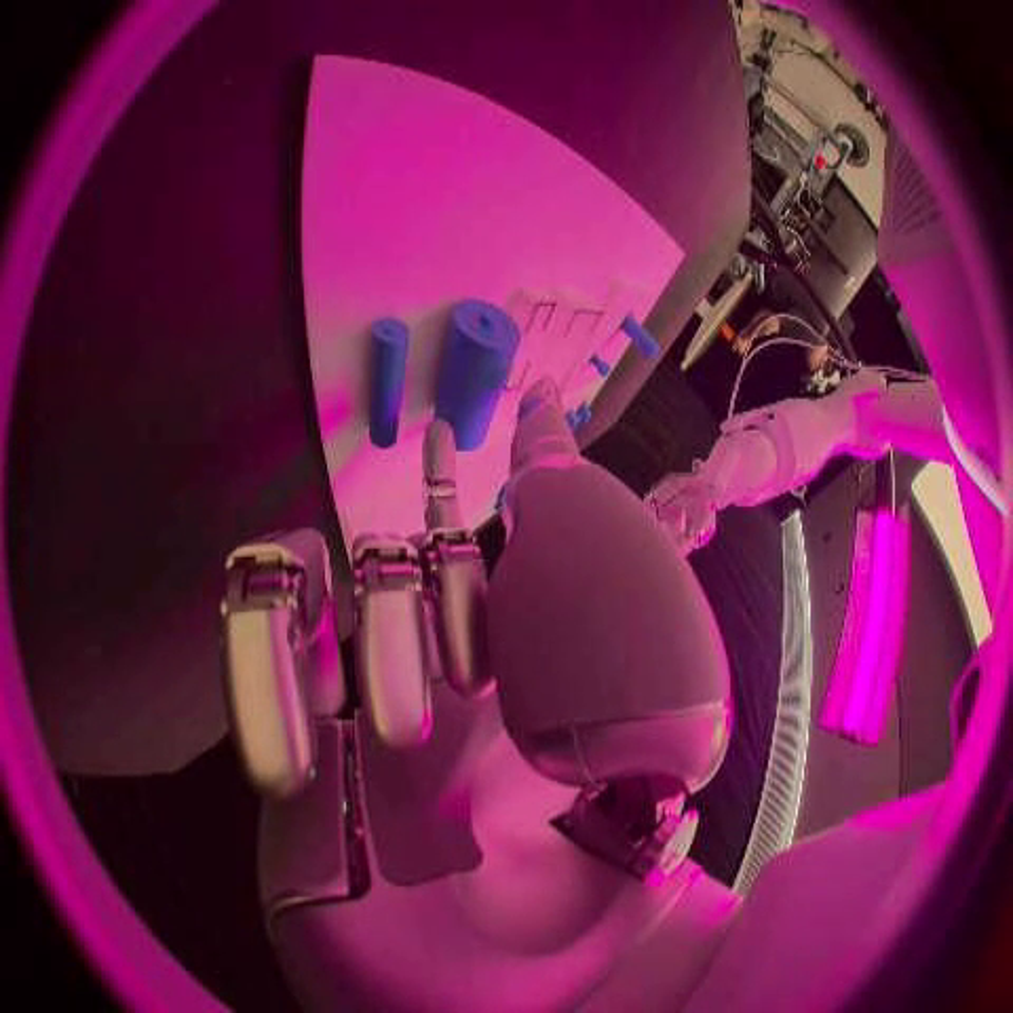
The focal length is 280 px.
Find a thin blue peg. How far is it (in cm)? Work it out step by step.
Pixel: (389, 380)
Edge pixels: (383, 446), (390, 320)
Size in pixels = sqrt((390 - 383)^2 + (446 - 320)^2) = 126 px
Actual size: about 4.8 cm
Distance from the camera = focal length * actual size / size in pixels = 280 * 4.8 / 126 = 10.7 cm
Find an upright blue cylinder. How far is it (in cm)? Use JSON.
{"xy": [473, 370], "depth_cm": 12.0}
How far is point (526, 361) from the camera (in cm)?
17.4
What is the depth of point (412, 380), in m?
0.135
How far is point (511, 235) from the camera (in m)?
0.110
